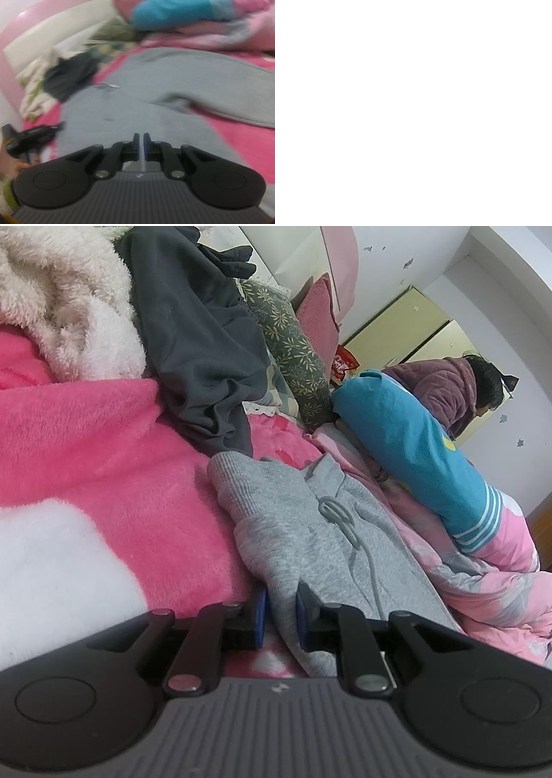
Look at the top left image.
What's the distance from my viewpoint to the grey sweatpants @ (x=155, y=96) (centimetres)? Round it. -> About 26 centimetres from the camera.
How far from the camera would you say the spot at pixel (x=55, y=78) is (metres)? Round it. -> About 0.45 metres.
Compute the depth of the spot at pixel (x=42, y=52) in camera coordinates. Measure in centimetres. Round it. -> Depth: 52 centimetres.
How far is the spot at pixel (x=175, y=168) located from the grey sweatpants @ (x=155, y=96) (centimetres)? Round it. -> They're about 21 centimetres apart.
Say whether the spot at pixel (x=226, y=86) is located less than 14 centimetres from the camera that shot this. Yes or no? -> no
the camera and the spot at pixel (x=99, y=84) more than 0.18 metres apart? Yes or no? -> yes
